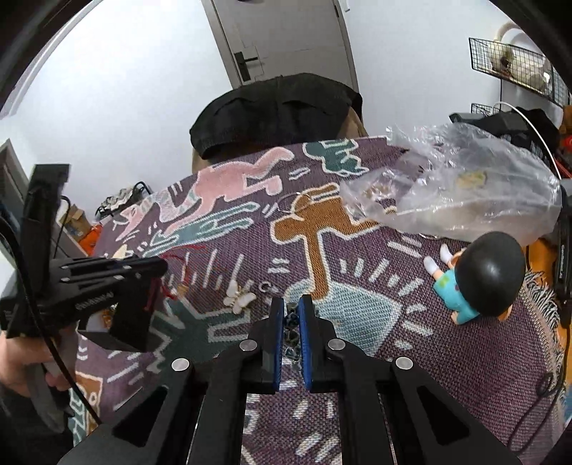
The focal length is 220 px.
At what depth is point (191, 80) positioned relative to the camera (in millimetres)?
1112

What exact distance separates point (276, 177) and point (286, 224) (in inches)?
5.44

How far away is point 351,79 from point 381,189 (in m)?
1.560

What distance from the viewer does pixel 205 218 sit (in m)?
0.360

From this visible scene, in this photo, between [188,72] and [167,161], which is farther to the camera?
[167,161]

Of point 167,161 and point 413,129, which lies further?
point 167,161

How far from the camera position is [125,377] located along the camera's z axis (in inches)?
7.21

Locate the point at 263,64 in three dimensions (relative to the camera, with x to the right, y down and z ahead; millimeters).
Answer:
(-177, -1242, 1116)

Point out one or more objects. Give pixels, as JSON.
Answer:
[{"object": "doll", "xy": [479, 282]}, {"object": "clear plastic bag", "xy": [465, 193]}, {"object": "bead bracelet", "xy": [290, 323]}]

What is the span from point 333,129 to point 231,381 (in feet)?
1.839

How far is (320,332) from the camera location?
0.089 meters

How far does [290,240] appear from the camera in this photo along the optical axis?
27.4 cm

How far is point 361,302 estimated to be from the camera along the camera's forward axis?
0.195 m

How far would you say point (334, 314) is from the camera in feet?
0.644

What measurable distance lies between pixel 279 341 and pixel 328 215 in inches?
8.85

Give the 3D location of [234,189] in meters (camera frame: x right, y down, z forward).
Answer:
(-0.104, -0.108, 0.399)

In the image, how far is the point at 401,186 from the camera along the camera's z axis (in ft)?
0.805

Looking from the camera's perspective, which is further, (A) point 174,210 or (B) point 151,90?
(B) point 151,90
